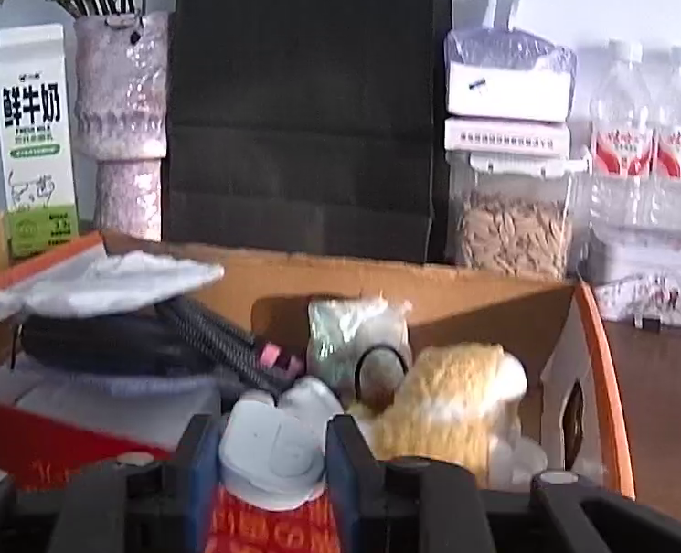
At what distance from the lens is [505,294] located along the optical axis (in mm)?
400

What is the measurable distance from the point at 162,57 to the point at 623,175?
0.447 m

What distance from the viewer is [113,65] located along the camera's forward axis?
2.012 ft

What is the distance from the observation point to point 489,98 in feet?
1.678

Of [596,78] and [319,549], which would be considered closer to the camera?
[319,549]

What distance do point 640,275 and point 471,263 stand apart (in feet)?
0.474

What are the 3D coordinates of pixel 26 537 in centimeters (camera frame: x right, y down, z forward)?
(-4.2, 3.6, 8.1)

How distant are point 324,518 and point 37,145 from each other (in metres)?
0.547

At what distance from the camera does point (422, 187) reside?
0.567 m

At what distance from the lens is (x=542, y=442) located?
1.159ft

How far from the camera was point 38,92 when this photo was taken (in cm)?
60.4

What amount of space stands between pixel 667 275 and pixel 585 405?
0.910ft

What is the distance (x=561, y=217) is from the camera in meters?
0.540

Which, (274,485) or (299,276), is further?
(299,276)

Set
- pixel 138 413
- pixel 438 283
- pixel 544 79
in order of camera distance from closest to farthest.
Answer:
pixel 138 413 < pixel 438 283 < pixel 544 79

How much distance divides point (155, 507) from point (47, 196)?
0.617 metres

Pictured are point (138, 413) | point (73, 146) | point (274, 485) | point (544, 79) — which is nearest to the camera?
point (274, 485)

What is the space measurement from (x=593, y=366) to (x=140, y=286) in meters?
0.210

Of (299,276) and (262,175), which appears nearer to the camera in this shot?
(299,276)

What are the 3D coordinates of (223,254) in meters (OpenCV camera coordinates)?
(-0.076, -0.014, 0.441)

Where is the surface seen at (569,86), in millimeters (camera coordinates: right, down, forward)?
(181, -147, 499)

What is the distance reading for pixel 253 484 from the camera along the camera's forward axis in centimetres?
13.2

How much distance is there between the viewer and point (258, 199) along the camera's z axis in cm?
62.3
